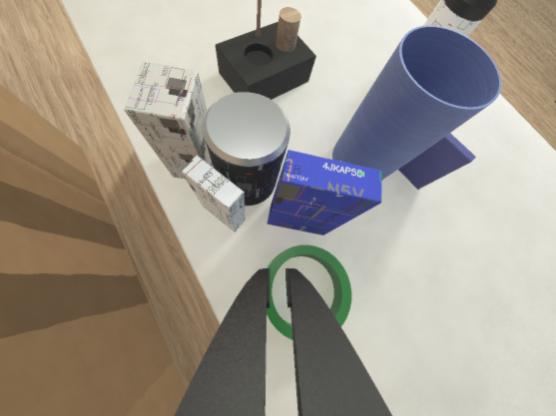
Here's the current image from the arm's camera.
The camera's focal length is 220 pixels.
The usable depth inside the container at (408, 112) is 0.142 m.
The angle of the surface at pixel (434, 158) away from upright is 0°.
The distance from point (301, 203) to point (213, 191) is 0.073 m.
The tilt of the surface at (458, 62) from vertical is 0°.
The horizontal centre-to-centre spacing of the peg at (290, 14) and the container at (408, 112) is 0.188 m.
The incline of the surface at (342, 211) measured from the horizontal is 90°.
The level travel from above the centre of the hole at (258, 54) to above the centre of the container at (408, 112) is 0.196 m.
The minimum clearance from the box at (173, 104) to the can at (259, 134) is 0.010 m.
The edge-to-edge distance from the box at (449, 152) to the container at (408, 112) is 0.005 m.
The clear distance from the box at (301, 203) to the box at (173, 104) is 0.083 m.
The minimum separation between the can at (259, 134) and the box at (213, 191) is 0.007 m.
